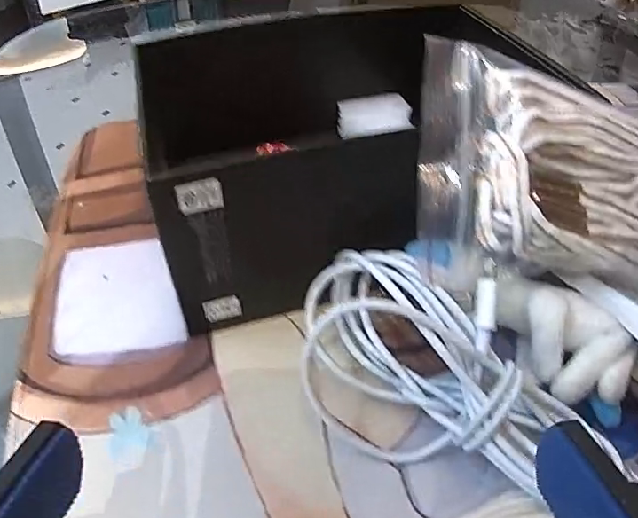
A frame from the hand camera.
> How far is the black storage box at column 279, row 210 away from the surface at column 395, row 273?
The distance from the black storage box at column 279, row 210 to the surface at column 395, row 273 is 42mm.
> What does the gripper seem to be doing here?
It seems to be picking up or sorting items around an open container on a table.
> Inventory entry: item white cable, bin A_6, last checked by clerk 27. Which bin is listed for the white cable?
The white cable is listed in bin A_6.
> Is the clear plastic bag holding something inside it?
Yes, the clear plastic bag has bundled, light-coloured strands inside it.
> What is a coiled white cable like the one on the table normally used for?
Charging or connecting electronic devices.
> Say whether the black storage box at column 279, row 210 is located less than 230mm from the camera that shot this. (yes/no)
yes
